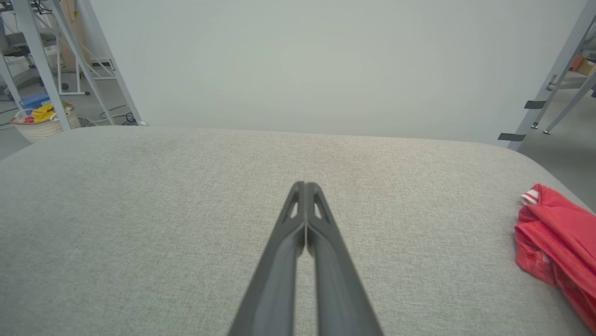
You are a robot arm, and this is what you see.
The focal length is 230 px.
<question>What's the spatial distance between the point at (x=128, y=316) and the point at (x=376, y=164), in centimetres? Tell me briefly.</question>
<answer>Roughly 35.7 cm in a straight line.</answer>
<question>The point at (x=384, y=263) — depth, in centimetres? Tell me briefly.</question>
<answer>The camera is 23.3 cm from the point at (x=384, y=263).</answer>
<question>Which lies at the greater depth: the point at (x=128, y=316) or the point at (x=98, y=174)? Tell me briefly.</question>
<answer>The point at (x=98, y=174), it's more distant.</answer>
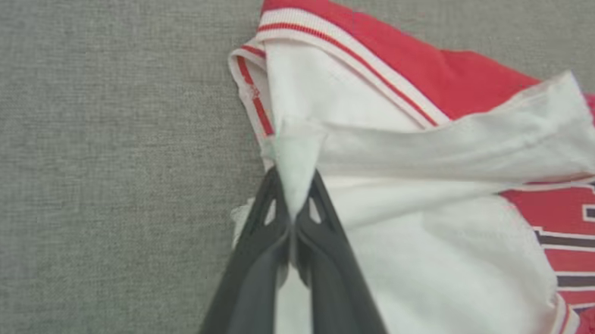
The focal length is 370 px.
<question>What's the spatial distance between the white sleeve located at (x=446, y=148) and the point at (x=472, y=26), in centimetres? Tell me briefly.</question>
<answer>Roughly 11.0 cm in a straight line.</answer>
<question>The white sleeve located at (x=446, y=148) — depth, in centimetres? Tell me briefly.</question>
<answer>The camera is 14.4 cm from the white sleeve located at (x=446, y=148).</answer>
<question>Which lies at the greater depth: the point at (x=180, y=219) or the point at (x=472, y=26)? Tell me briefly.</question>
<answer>The point at (x=472, y=26), it's more distant.</answer>
